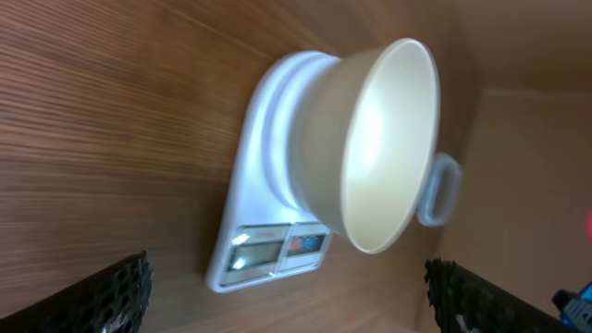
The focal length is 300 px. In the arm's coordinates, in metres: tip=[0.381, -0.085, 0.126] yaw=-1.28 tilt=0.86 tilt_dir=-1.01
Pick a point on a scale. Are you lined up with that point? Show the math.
Scale: pixel (274, 239)
Going straight down, the gripper lands at: (125, 181)
Offset right in the picture ≈ 0.111 m
Offset up in the picture ≈ -0.075 m
Picture right, in the arm's axes = (cos(yaw), sin(yaw)) = (cos(-1.28), sin(-1.28)) = (0.287, -0.958)
Picture up, in the arm's axes = (-sin(yaw), cos(yaw)) = (0.958, 0.287)
Move = offset right · picture right + offset up · picture up = 0.111 · (0.287, -0.958) + (-0.075) · (0.958, 0.287) = (-0.040, -0.128) m
Target = tip + move = (0.381, -0.085) + (-0.040, -0.128) = (0.341, -0.213) m
Length of the move = √((-0.040)² + (-0.128)²) = 0.134 m
Lined up (within 0.02 m)? 0.134 ≥ 0.02, so no
